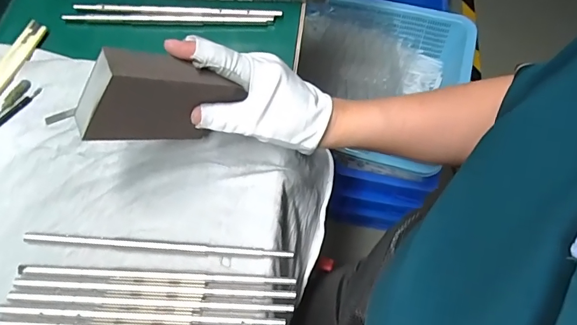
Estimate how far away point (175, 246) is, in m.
0.336
